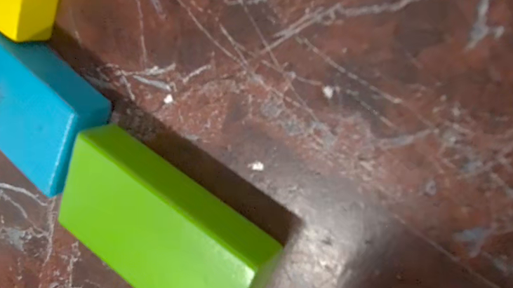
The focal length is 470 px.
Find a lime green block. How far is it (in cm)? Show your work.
Pixel: (179, 244)
Opposite edges: (124, 278), (196, 183)
Span in the image = √((196 − 124)² + (278 − 183)²) = 119 px
True span ≈ 3.2 cm
Depth = focal length × true span ÷ span in the image = 470 × 3.2 ÷ 119 = 12.6 cm
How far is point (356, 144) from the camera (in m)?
0.106
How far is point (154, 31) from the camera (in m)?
0.126
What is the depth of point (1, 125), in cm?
14.2
